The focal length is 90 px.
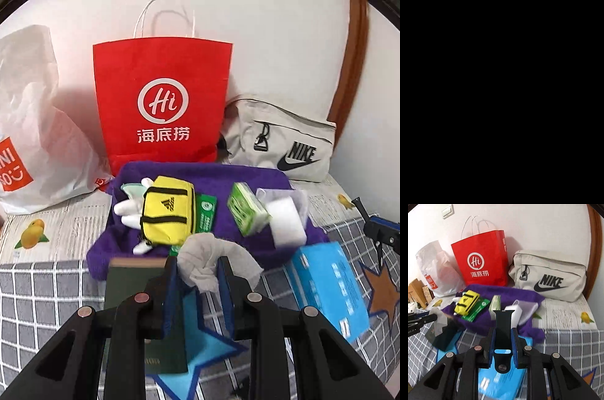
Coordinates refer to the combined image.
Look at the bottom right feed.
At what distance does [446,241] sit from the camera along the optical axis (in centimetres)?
40.5

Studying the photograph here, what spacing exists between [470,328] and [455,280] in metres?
0.305

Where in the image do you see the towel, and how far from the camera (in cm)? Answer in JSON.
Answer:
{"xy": [516, 294], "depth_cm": 37.7}

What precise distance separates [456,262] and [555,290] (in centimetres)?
58.6

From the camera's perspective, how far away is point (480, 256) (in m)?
0.346

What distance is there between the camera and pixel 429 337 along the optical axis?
20.8 cm

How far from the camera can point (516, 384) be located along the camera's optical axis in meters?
0.122

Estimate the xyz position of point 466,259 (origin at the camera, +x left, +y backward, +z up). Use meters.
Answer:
(0.177, -0.365, 0.198)

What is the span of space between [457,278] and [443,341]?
34.6cm

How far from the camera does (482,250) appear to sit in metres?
0.326

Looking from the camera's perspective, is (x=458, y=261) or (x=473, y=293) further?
(x=458, y=261)

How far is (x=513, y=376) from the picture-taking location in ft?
0.440

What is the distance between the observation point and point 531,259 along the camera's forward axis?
328 millimetres

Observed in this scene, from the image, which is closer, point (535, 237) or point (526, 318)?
point (526, 318)

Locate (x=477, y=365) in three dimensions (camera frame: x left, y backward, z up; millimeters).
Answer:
(22, -57, -50)

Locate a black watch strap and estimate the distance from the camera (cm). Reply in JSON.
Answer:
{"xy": [503, 324], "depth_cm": 12.4}

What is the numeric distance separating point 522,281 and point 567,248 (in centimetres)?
32.2

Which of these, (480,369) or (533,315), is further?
(533,315)

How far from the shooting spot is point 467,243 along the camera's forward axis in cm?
31.1

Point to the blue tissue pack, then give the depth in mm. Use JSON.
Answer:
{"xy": [499, 379], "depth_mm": 132}
